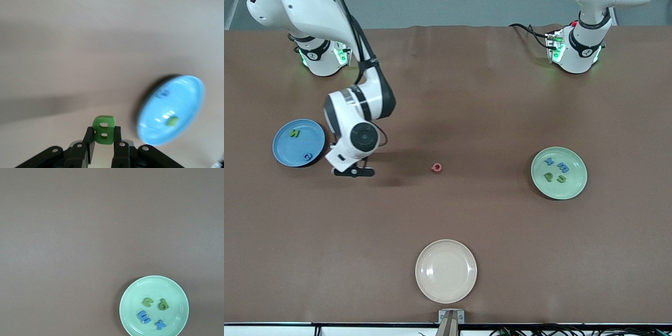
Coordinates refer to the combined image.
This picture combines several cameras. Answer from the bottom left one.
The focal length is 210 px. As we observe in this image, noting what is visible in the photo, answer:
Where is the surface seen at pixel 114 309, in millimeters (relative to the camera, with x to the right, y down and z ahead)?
(8, 171, 616)

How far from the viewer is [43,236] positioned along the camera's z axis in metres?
0.619

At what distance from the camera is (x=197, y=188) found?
654mm

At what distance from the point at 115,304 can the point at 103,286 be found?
6.4cm

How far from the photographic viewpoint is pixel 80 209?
2.069 feet

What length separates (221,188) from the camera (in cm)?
65.7

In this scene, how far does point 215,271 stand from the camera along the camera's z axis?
0.640 meters

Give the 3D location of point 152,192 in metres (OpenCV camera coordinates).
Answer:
(0.117, -0.174, 0.646)

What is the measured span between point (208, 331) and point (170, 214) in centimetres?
36.7

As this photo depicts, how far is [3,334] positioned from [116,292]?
365 millimetres

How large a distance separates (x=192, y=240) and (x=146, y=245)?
13.5 centimetres

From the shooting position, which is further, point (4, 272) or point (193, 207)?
point (193, 207)

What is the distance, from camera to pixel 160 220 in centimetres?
64.1

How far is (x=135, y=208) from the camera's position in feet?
2.099

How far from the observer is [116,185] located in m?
0.641
